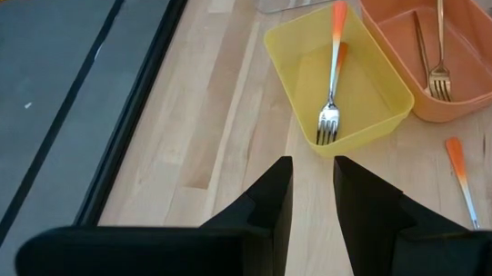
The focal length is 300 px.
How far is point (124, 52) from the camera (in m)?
1.761
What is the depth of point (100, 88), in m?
1.664
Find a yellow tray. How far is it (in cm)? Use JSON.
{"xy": [341, 86], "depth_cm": 41.7}
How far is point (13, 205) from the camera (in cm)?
143.0
